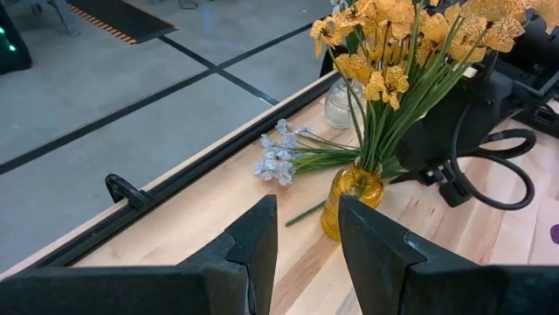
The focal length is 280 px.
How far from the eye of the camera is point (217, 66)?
7.045 feet

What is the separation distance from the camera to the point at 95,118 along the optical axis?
1.619 metres

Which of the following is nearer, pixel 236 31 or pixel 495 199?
pixel 495 199

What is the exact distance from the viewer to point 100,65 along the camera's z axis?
6.537 feet

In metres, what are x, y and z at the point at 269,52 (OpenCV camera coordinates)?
(-0.108, -0.900, 2.368)

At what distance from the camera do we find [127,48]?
86.30 inches

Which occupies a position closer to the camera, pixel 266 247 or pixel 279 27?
pixel 266 247

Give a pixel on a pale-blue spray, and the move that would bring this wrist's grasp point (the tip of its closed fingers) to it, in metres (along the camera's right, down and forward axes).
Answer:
[279, 157], offset (-0.014, -0.023, 0.299)

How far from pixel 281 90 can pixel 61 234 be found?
147.6cm

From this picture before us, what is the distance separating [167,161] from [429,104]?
4.660ft

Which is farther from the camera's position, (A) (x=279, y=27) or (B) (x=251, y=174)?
(A) (x=279, y=27)

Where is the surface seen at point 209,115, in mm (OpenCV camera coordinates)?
(-449, -279, 1737)

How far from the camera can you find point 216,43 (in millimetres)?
2390

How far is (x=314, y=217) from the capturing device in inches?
16.09

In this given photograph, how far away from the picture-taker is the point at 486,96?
0.830ft

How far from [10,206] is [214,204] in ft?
4.410

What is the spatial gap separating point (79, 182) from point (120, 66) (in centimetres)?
106.2

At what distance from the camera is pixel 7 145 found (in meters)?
1.424
